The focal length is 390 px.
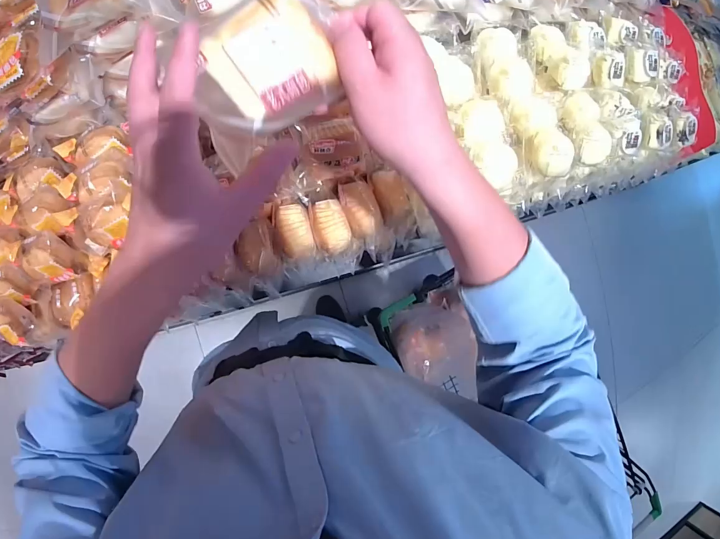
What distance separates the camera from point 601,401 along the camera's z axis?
275mm

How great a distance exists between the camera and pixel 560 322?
0.314 meters

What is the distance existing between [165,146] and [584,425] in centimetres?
36.4

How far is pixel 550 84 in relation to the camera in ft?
1.575

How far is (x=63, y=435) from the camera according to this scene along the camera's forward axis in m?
0.225

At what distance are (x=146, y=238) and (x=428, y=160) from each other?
0.187m

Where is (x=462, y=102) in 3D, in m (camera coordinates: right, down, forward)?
(0.140, -0.210, 0.450)

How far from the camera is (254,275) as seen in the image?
439mm

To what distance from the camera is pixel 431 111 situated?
0.229 meters

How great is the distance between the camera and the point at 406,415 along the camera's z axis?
318 mm

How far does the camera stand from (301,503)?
22.6 cm

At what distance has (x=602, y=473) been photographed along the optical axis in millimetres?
222

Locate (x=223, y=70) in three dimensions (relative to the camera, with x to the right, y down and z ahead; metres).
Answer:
(-0.078, -0.124, 0.205)

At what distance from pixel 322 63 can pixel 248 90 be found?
51mm

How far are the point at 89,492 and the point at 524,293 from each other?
396mm

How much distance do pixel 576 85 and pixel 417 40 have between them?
374mm

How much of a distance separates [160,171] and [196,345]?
1377 millimetres

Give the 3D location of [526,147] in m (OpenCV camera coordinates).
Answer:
(0.218, -0.151, 0.443)
